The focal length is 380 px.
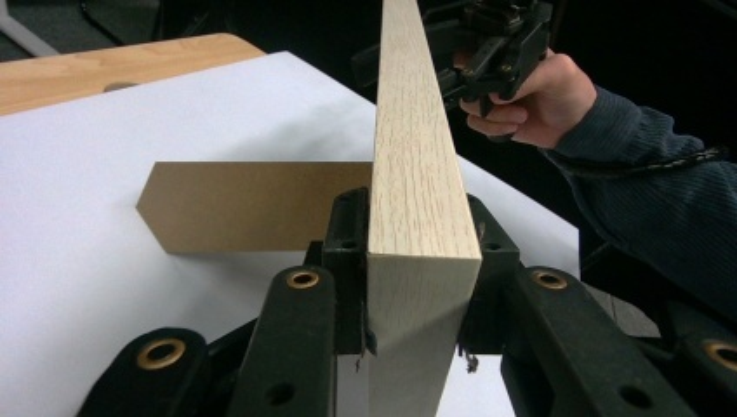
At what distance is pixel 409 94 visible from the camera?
127 mm

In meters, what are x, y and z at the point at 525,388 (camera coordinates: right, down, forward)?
(0.030, 0.034, 0.070)

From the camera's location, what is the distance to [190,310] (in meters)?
0.232

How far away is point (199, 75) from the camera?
424mm

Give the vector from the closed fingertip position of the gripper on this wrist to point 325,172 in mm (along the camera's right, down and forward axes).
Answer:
(-37, -29, 131)

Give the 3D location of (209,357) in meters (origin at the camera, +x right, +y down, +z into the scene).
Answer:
(-0.026, 0.024, 0.061)

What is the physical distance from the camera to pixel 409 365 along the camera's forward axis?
8.8 centimetres

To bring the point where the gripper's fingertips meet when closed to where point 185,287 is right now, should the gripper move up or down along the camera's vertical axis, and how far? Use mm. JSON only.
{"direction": "down", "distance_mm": 45}

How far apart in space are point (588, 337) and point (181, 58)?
1.757 ft

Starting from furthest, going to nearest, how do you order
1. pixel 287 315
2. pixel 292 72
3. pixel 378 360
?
pixel 292 72 → pixel 378 360 → pixel 287 315

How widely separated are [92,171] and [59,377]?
0.504ft

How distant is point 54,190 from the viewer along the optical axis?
0.828ft

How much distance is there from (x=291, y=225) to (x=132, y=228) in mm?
112

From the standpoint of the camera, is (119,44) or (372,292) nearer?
(372,292)

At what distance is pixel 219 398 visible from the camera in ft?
0.200

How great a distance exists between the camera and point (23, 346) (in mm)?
185

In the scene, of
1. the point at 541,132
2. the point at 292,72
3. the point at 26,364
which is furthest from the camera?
the point at 292,72

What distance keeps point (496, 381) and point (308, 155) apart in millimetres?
272

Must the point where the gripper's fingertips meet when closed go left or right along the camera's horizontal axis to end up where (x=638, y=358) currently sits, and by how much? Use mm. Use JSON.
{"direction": "right", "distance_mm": 28}

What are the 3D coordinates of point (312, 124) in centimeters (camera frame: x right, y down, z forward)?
(-6.5, -9.9, 44.7)

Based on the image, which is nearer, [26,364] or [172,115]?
[26,364]

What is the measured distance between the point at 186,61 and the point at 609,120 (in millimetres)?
468

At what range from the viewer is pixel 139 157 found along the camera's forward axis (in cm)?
30.4

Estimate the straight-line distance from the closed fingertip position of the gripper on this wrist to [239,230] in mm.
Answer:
161

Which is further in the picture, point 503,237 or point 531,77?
point 531,77

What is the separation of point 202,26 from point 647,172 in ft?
4.557

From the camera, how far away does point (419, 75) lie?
146 millimetres
